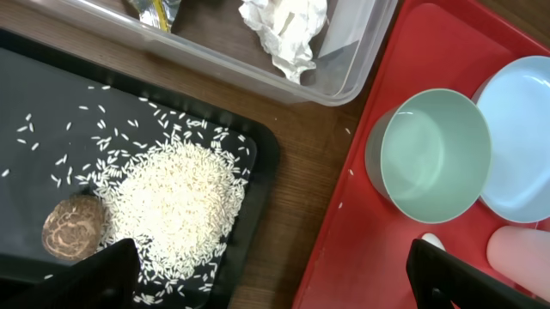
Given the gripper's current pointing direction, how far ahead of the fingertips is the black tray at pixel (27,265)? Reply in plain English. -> The fingertips would draw level with the black tray at pixel (27,265) after a forward move of 0.082 metres.
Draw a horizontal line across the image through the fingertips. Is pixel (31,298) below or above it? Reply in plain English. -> In the image, pixel (31,298) is below the fingertips.
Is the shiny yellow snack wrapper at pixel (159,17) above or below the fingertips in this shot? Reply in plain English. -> The shiny yellow snack wrapper at pixel (159,17) appears above the fingertips in the shot.
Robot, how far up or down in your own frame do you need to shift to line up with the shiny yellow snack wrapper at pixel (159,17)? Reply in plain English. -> In the tool frame, the up-or-down offset from the tool line to the shiny yellow snack wrapper at pixel (159,17) is 0.074 metres up.
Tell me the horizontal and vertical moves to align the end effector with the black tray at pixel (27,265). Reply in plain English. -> The planar move that aligns the end effector with the black tray at pixel (27,265) is 0.190 metres left and 0.098 metres down.
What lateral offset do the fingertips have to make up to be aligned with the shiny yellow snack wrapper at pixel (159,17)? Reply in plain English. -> The lateral offset of the shiny yellow snack wrapper at pixel (159,17) from the gripper fingertips is 0.088 metres left.
